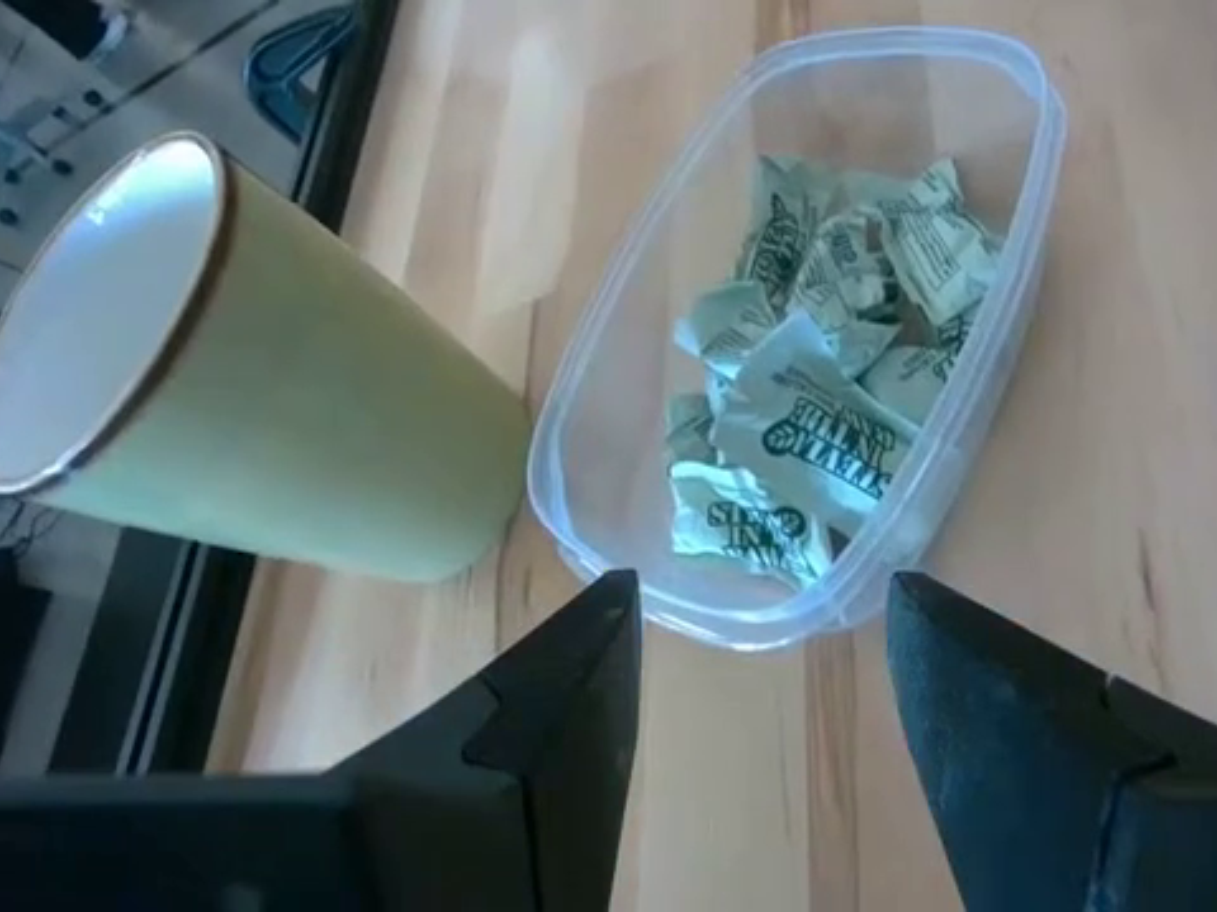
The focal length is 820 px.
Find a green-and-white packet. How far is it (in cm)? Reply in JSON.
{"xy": [804, 429], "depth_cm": 17.7}
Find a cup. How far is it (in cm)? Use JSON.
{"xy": [224, 401], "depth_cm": 17.5}
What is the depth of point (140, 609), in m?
1.876
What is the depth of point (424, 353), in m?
0.228
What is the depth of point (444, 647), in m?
0.254
